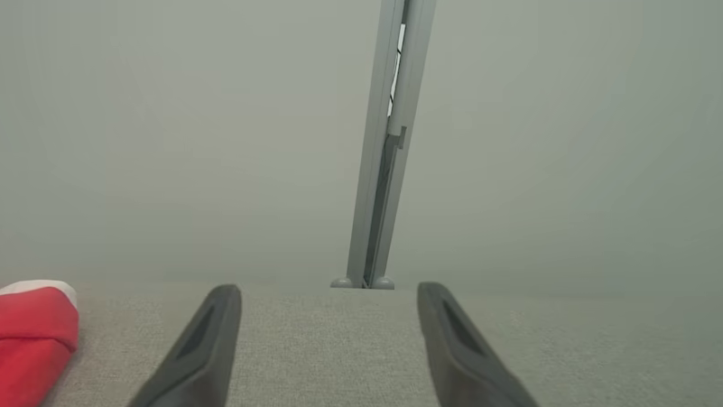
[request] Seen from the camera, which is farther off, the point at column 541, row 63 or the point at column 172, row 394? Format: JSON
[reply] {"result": "point at column 541, row 63"}
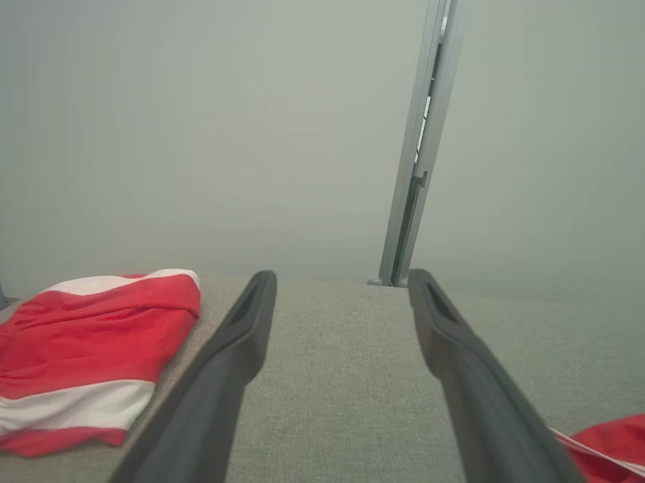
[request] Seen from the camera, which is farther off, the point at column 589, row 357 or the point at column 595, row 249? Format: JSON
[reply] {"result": "point at column 595, row 249"}
